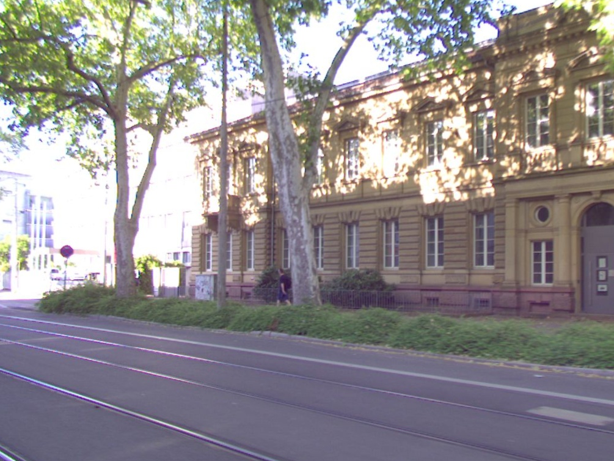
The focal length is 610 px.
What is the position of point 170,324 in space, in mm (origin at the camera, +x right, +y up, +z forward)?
(-4331, -2920, 19798)

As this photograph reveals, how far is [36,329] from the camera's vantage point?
17.7 m

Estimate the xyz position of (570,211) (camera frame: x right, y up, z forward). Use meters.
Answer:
(9.36, 0.66, 21.01)

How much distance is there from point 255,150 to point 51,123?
10.8m

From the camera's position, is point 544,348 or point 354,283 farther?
point 354,283

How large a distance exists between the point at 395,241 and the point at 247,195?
8.84m

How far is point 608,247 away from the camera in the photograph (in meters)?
20.4

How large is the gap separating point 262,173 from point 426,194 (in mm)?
11444

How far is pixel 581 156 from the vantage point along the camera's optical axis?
20881mm

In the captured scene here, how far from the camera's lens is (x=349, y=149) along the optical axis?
31.0m

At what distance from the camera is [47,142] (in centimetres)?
2966

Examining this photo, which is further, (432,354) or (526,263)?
(526,263)

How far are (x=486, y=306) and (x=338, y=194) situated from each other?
9881mm

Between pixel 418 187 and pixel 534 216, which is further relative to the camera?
pixel 418 187

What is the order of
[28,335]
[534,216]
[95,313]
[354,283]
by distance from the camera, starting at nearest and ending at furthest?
1. [28,335]
2. [534,216]
3. [95,313]
4. [354,283]

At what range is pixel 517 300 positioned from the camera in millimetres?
22063

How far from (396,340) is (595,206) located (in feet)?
38.9

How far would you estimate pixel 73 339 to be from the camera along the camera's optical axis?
14607 millimetres

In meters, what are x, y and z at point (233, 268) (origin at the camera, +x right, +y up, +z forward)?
(-4.24, -2.17, 36.36)

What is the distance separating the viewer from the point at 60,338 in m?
14.8

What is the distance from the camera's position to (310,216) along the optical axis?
16710 millimetres

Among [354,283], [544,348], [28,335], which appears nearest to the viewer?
[544,348]

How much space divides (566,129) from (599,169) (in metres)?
2.19
